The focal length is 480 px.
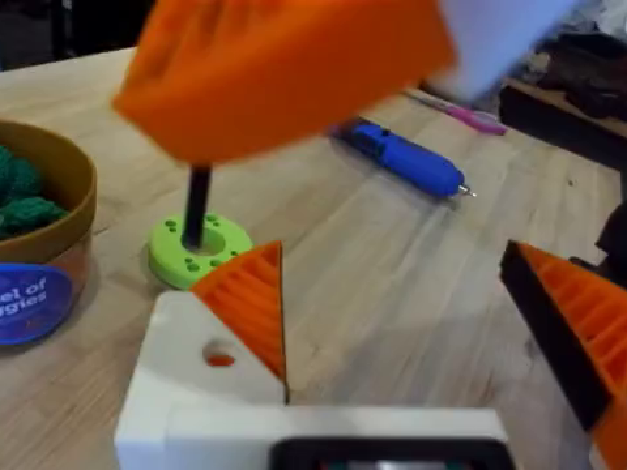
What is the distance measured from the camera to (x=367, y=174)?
2.015ft

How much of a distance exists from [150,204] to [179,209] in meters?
0.027

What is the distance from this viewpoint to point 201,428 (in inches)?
3.42

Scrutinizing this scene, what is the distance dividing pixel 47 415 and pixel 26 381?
0.029 m

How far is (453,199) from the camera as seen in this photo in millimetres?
622

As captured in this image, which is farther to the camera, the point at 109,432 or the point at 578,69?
the point at 578,69

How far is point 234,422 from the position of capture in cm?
8.7

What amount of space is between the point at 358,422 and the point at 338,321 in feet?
1.022

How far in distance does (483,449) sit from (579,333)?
0.216ft

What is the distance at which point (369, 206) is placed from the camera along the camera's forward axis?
550 millimetres

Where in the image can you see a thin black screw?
(196,203)

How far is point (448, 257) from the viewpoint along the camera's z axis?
51.1cm

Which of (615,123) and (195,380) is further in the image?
(615,123)

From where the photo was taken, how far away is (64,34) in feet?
7.990

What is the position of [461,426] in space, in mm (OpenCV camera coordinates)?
(25, 33, 83)

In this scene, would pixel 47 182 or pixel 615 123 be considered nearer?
pixel 47 182

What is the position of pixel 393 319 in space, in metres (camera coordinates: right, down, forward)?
(0.069, 0.073, 0.414)

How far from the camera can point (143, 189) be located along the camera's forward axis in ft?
1.527
